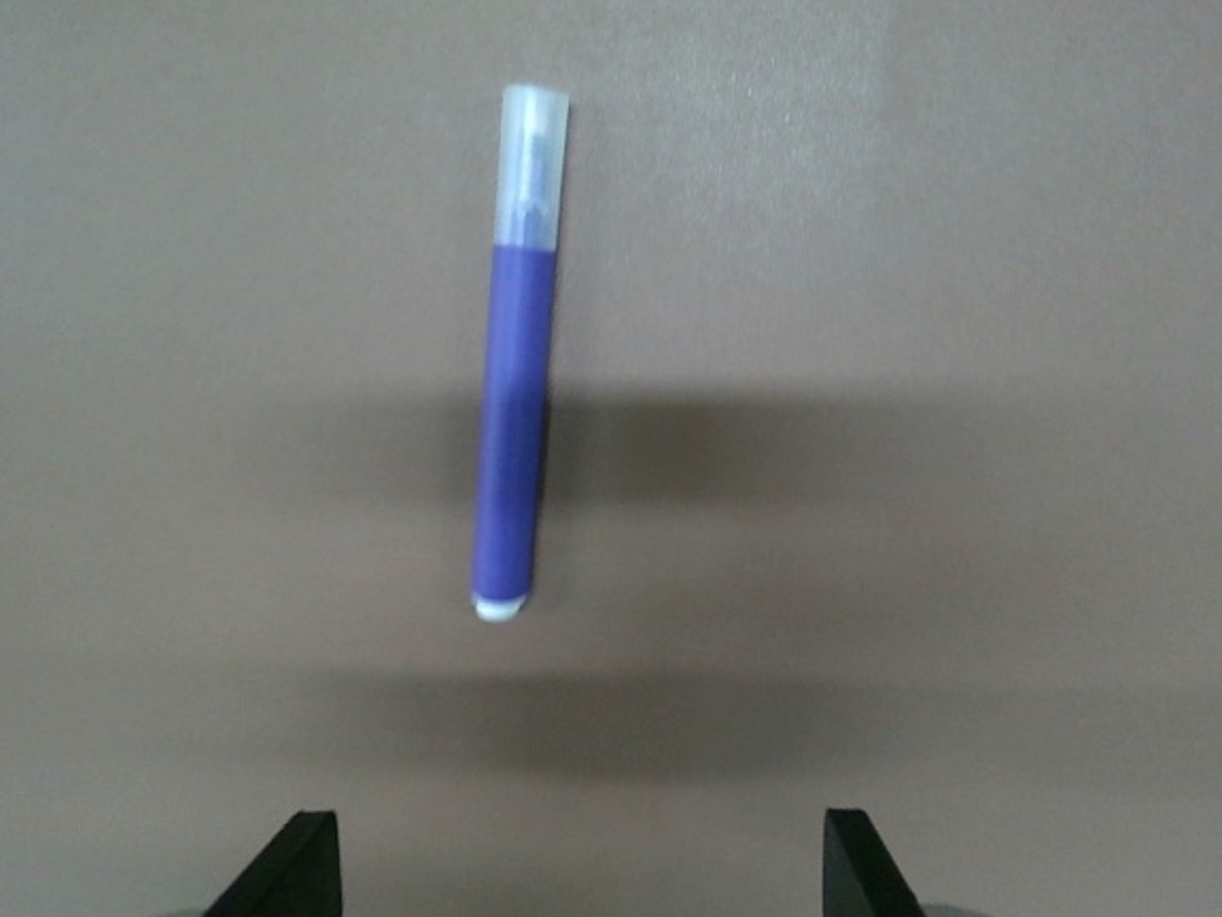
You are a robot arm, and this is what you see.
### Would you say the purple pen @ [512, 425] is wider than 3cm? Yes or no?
No.

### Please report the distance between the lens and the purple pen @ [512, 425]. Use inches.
8.2in.

